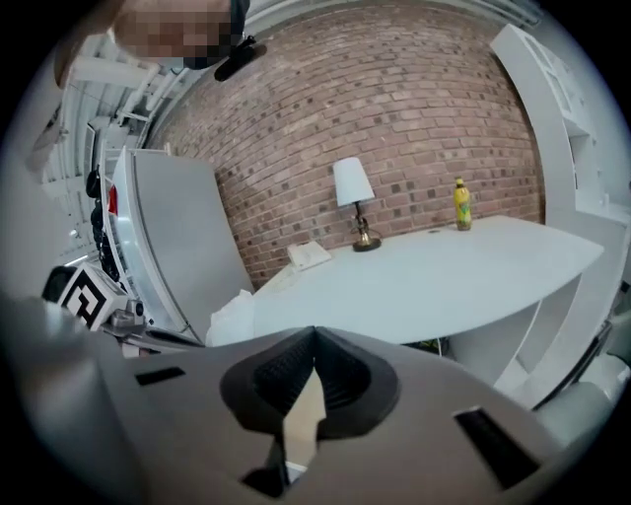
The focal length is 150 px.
Input: If I'm looking through this camera, how far away is the spot at pixel (x=372, y=285) in m? A rough figure will do.
Output: about 0.37 m
Input: Tell me the distance from the viewpoint to the spot at pixel (x=213, y=299). Give it in m. A rough figure will do.
Output: about 0.66 m
Input: Find the distance between the spot at pixel (x=209, y=206) and the camera. Give it in m. A rough figure will do.
Output: about 0.73 m
Input: Could you check which is nearer to the camera, the spot at pixel (x=440, y=179) or the spot at pixel (x=321, y=305)?
Output: the spot at pixel (x=321, y=305)
Input: How much more distant from the viewpoint is the spot at pixel (x=333, y=163) than the spot at pixel (x=349, y=174) in m? A rough figure will do.
Output: about 0.14 m
Input: How far off is the spot at pixel (x=321, y=305) from the spot at pixel (x=349, y=174) in m? A rough figure will do.
Output: about 0.49 m
